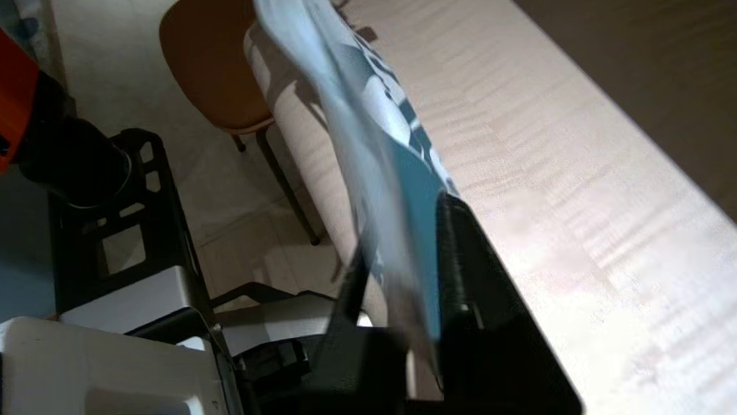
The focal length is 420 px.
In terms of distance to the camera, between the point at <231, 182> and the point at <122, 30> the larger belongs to the point at <122, 30>.
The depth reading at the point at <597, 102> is 280 mm.
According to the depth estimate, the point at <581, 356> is 215 mm from the camera.
